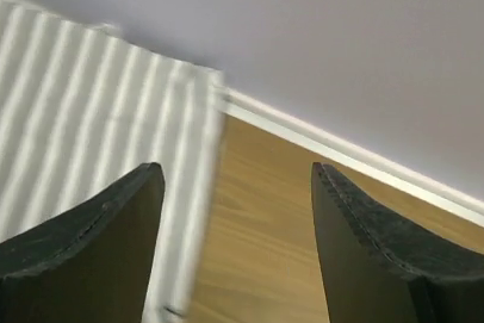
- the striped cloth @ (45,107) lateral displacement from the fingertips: left by 149 mm
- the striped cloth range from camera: 346 mm
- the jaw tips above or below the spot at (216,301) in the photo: above
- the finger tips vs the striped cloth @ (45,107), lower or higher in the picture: lower
